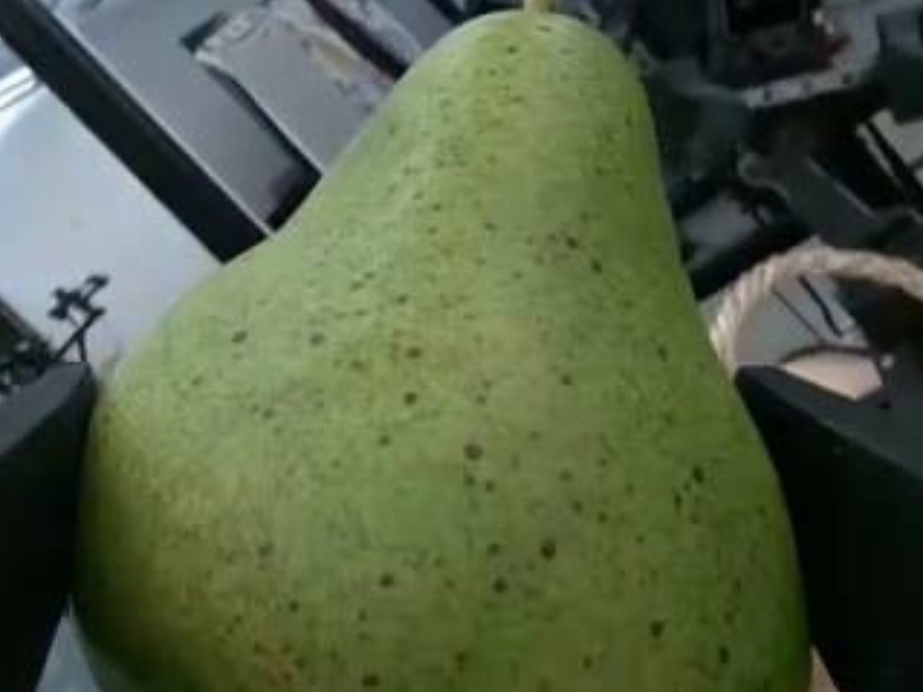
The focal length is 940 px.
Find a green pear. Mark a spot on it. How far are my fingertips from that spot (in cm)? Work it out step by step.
Where the fingertips would meet: pixel (432, 397), depth ≈ 10.9 cm
Green pear: pixel (435, 548), depth ≈ 7.6 cm
Ahead = object depth - fingertip depth = 7.6 - 10.9 = -3.3 cm
Right of the fingertips ≈ -0.3 cm
Down from the fingertips ≈ 0.7 cm
Total distance = √(ahead² + right² + down²) = √((-3.3)² + (-0.3)² + 0.7²) = 3.4 cm
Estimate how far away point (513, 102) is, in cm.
10.1
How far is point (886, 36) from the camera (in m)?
0.480
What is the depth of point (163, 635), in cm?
7.9
